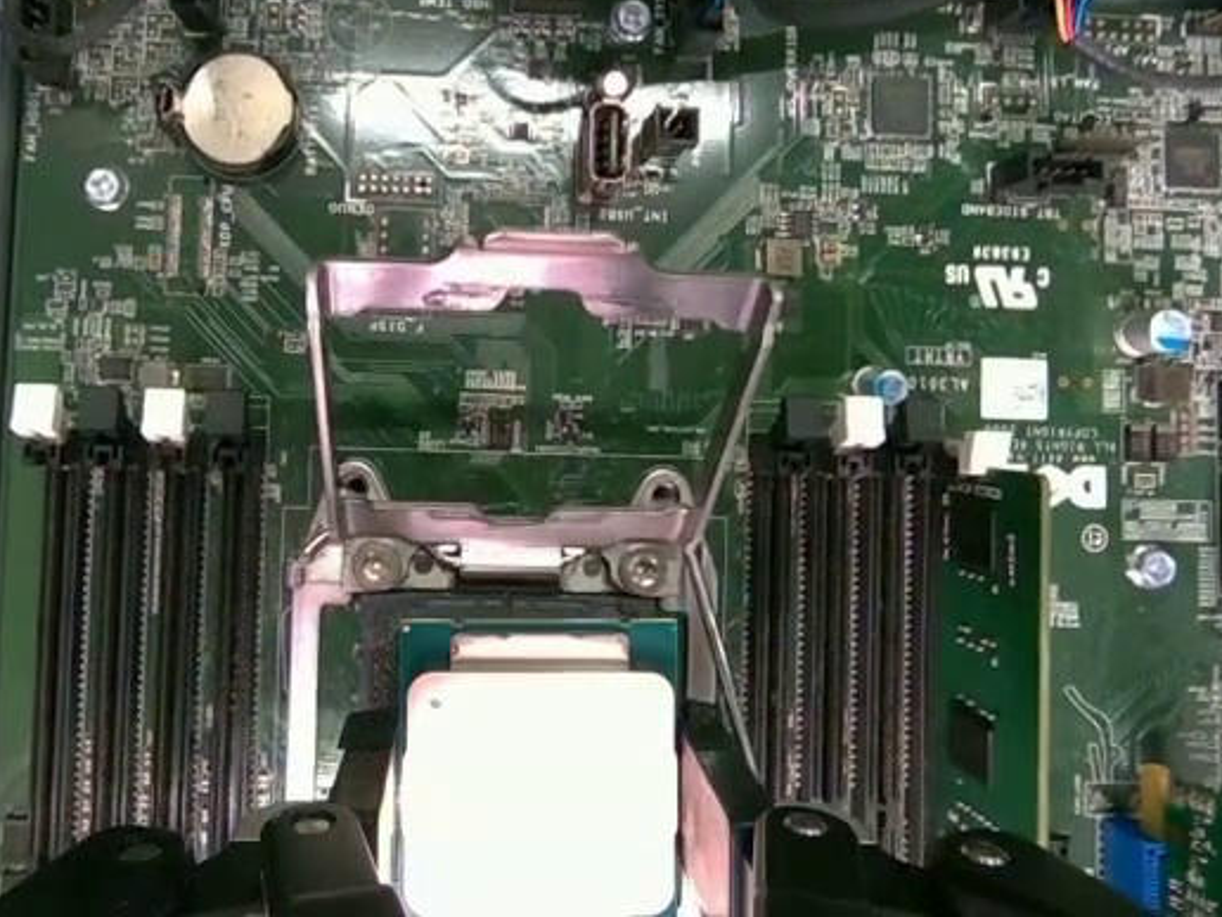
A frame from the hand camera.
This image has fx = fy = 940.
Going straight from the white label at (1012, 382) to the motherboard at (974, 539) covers 37 mm.
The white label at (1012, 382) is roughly 13 mm across.
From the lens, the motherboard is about 155 mm away.
